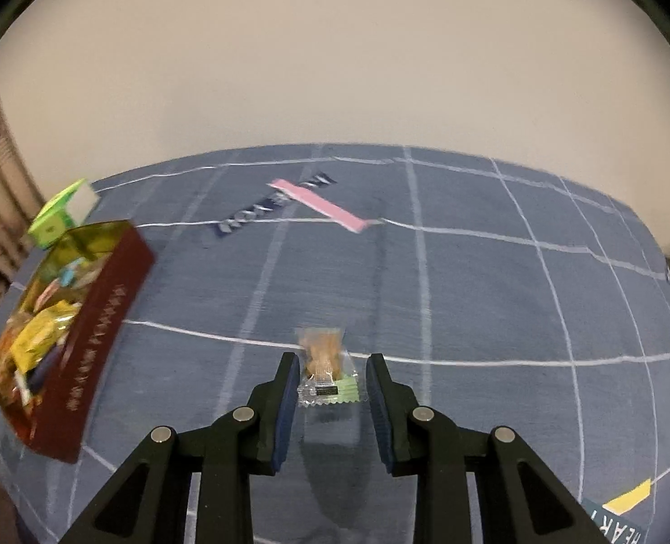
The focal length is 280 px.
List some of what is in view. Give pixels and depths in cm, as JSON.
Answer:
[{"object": "tin", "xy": [103, 327], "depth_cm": 17.4}, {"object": "snack packet", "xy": [327, 370], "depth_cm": 11.3}]

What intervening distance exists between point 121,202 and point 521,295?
0.530m

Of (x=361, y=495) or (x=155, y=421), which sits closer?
(x=361, y=495)

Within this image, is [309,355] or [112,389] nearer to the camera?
[309,355]

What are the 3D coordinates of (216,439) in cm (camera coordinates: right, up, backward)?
(-3.2, -4.5, -6.0)

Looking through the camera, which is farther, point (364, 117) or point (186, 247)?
point (364, 117)

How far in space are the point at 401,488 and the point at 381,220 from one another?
20.9 cm

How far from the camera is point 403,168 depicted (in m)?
0.305

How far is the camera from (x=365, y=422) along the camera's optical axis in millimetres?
138

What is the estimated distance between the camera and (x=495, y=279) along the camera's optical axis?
0.197 metres

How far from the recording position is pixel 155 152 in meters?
0.400

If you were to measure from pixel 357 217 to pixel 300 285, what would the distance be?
88mm

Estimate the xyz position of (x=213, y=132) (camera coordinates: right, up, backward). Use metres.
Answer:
(-0.189, 0.224, -0.370)

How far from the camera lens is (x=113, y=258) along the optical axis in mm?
188

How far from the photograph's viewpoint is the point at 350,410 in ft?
0.472

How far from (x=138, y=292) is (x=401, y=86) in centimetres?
37.9

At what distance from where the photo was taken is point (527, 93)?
0.806 feet

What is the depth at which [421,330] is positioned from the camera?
174mm
